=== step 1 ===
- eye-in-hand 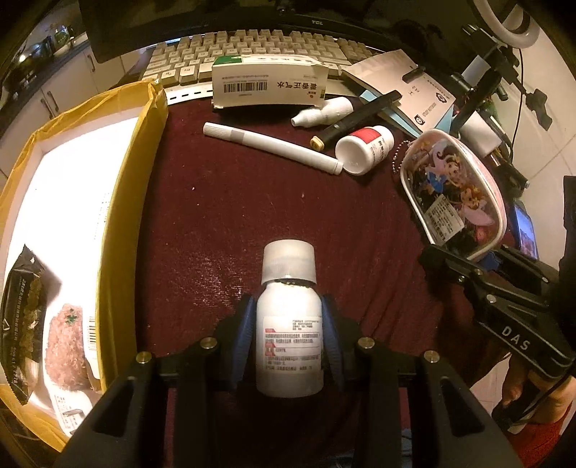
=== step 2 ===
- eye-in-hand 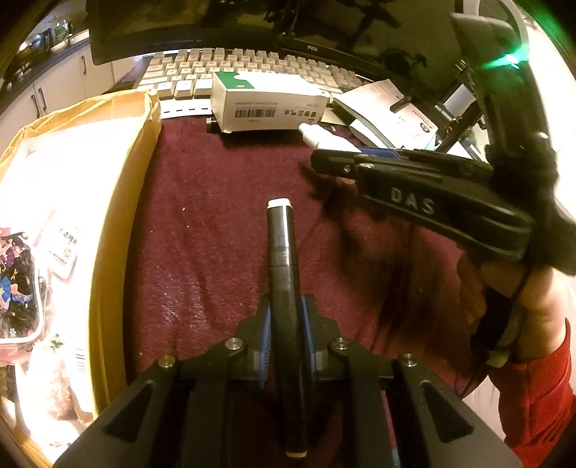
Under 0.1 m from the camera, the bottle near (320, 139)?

No

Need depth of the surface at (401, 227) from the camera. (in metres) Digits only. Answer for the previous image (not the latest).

0.163

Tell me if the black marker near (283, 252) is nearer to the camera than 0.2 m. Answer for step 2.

Yes

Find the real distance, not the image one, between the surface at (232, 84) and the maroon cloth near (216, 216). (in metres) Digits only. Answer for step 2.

0.115

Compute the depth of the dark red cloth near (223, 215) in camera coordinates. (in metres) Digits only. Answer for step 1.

0.146

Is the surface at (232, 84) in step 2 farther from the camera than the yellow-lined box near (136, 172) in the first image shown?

Yes

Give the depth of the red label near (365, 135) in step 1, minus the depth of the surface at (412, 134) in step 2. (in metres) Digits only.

-0.110

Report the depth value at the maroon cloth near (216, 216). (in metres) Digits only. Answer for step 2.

0.150

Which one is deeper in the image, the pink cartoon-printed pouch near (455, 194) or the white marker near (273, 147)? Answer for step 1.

white marker

